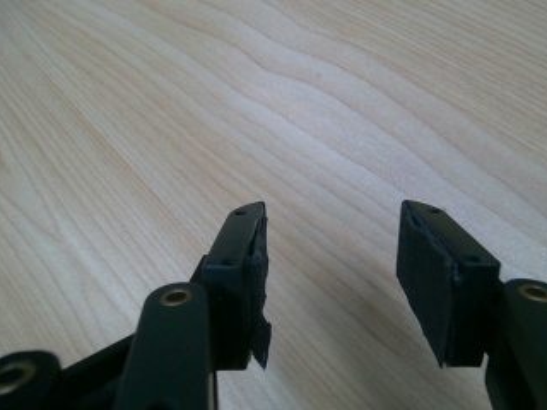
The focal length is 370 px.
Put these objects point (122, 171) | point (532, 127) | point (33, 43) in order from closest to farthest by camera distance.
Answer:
point (532, 127) < point (122, 171) < point (33, 43)

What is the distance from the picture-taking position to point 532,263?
0.114m

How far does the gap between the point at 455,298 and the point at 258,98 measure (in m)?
0.116

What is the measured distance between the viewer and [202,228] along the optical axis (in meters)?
0.140

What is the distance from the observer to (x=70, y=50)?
0.611 ft

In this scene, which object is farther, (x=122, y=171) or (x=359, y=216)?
(x=122, y=171)

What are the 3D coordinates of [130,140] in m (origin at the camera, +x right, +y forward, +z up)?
(-0.059, 0.160, 0.027)

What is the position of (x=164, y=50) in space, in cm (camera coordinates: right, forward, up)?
(-5.0, 17.6, 7.2)

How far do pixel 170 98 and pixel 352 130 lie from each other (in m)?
0.081

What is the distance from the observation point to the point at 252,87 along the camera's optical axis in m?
0.159

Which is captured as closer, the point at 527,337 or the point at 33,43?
the point at 527,337

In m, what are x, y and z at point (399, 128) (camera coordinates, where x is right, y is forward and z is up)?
(0.049, 0.140, 0.029)

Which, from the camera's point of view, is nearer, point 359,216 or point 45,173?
point 359,216

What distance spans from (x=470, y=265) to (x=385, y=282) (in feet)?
0.190

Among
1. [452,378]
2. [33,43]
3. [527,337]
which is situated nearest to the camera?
[527,337]

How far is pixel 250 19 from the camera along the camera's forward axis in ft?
0.570

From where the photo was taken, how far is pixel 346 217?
0.131 meters

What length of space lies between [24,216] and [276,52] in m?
0.124

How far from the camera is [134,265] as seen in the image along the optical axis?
0.139 meters

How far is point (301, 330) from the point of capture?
12.1 centimetres

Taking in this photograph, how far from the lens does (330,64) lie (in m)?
0.157

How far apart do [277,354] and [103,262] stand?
7.3 cm

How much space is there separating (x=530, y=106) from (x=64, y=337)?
189 millimetres
